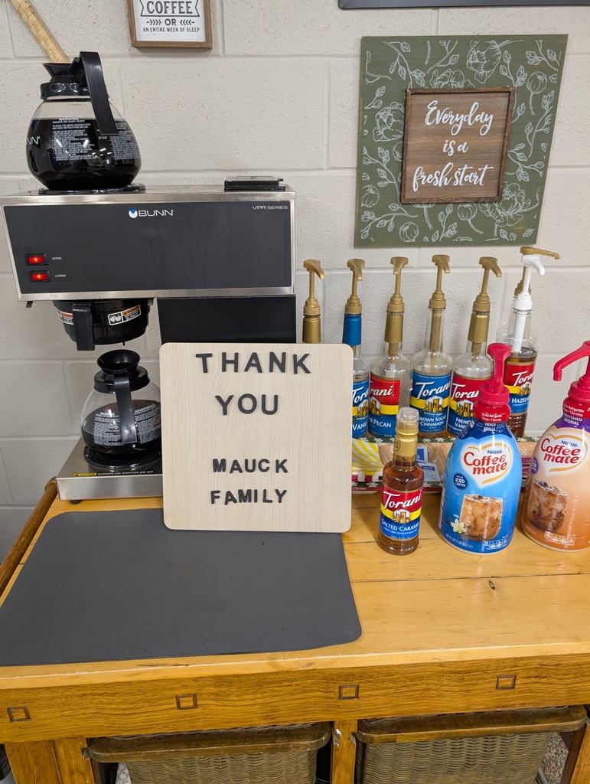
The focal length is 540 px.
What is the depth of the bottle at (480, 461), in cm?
79.7
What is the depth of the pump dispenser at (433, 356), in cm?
103.8
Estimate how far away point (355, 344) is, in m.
1.00
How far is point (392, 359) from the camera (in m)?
0.98
